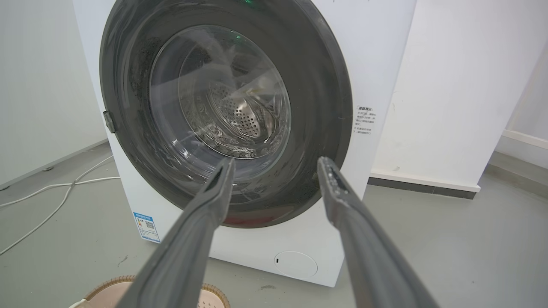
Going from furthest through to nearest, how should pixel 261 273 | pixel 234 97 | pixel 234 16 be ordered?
pixel 261 273 → pixel 234 97 → pixel 234 16

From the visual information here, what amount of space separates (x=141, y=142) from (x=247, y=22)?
344 mm

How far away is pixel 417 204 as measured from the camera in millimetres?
935

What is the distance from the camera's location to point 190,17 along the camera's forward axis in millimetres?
342

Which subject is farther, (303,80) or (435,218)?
(435,218)

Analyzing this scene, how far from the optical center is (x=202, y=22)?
1.127 feet

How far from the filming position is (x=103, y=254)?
2.214ft

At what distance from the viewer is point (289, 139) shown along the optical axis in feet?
1.259

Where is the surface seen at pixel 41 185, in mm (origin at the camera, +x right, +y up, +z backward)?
(-1123, -163, -977)

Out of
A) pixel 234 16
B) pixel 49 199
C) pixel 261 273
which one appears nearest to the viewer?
pixel 234 16

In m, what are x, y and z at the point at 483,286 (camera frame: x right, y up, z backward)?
(0.629, -0.400, -0.586)

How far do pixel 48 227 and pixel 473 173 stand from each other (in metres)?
1.770

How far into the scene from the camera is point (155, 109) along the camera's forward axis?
454mm

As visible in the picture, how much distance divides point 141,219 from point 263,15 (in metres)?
0.659

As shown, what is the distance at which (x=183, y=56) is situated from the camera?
1.348 feet

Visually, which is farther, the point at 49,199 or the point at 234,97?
the point at 49,199

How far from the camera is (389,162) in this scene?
39.04 inches

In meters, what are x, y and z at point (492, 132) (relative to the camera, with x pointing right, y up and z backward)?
(0.899, 0.082, -0.821)

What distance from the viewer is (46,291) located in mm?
548

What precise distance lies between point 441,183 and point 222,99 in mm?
1062

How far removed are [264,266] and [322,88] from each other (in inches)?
20.61

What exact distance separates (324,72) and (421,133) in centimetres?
83.0

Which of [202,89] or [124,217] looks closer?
[202,89]
